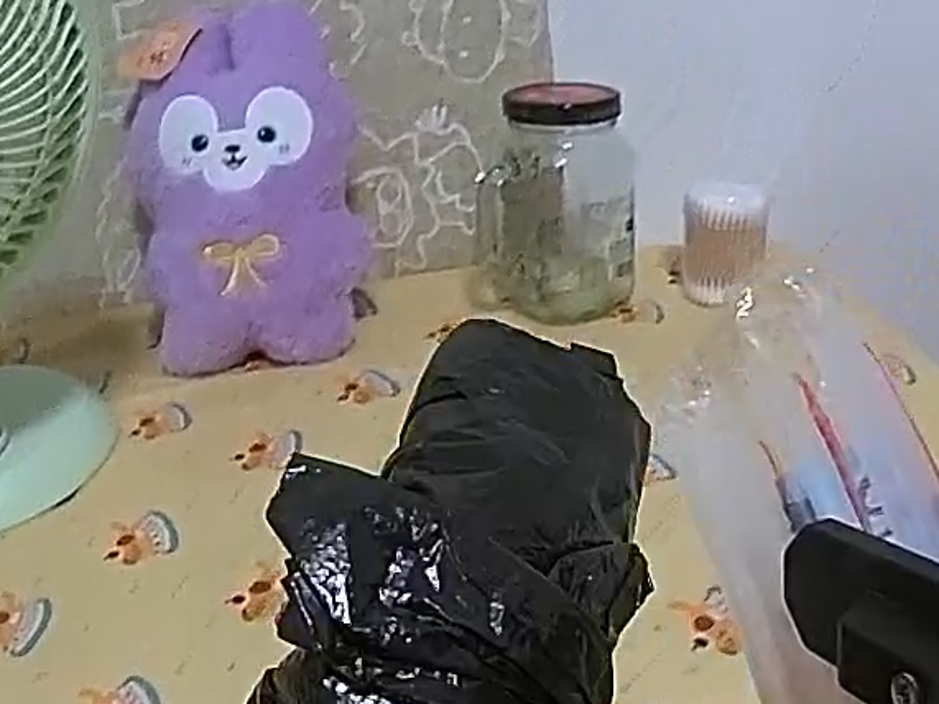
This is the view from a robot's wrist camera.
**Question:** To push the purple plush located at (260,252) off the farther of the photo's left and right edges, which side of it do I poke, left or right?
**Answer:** left

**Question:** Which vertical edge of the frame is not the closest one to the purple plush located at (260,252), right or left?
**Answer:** right

